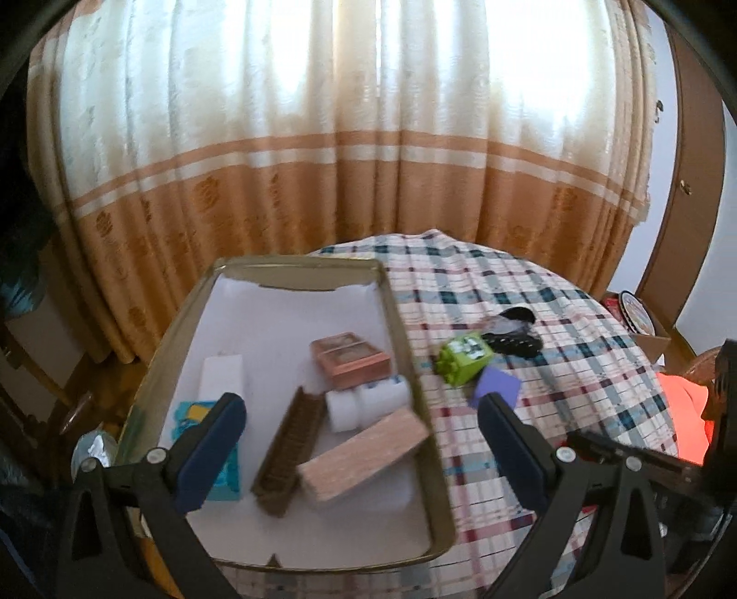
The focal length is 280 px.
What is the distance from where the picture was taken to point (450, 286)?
360 millimetres

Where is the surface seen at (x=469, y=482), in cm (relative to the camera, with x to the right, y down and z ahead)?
(8.0, 12.2, 17.0)

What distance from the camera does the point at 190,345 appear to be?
23.4cm

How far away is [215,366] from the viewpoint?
0.203m

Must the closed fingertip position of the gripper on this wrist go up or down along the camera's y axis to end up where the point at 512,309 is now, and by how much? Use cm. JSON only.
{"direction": "up", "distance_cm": 4.1}

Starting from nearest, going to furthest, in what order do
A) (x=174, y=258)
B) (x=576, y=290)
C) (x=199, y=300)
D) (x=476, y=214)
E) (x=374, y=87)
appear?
(x=199, y=300) < (x=576, y=290) < (x=374, y=87) < (x=476, y=214) < (x=174, y=258)

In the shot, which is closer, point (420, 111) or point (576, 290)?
point (576, 290)

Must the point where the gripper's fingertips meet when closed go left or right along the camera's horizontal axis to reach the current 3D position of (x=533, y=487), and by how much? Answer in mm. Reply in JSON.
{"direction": "right", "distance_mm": 50}

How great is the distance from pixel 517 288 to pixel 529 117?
19.72 inches

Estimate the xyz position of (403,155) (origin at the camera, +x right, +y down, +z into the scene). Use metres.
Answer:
(0.088, -0.327, 0.507)

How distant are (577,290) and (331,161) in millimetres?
518

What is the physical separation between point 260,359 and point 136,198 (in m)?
0.695

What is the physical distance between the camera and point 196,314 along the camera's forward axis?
0.253 metres

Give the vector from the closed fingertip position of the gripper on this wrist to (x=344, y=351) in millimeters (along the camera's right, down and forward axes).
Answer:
(-12, -8, 79)

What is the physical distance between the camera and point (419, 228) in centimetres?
60.4

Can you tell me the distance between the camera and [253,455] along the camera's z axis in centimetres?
17.0

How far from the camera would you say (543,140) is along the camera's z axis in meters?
0.493

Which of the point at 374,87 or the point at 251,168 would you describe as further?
the point at 251,168

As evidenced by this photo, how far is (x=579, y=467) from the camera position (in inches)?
2.11

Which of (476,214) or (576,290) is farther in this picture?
(476,214)

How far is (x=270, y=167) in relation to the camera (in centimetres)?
50.6

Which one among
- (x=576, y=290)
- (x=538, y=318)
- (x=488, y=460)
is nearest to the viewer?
(x=488, y=460)

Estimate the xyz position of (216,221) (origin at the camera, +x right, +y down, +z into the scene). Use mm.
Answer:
(-359, -236, 612)

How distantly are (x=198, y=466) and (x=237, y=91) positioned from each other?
703 millimetres

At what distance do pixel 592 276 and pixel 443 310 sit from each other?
0.726m

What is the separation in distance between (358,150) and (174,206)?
479mm

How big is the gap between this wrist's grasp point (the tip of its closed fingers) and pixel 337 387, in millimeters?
58
